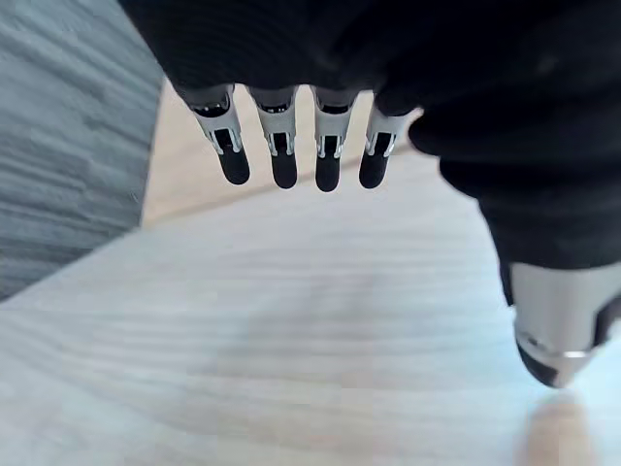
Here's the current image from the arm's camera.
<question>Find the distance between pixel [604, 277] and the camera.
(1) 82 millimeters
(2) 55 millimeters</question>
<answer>(1) 82 millimeters</answer>
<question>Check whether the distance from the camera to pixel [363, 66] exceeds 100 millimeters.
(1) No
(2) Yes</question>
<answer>(1) No</answer>
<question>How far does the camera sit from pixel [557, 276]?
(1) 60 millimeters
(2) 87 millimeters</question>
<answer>(2) 87 millimeters</answer>
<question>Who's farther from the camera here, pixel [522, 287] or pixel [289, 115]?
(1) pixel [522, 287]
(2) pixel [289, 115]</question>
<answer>(2) pixel [289, 115]</answer>
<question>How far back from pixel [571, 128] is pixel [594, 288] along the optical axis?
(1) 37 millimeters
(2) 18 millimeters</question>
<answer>(1) 37 millimeters</answer>
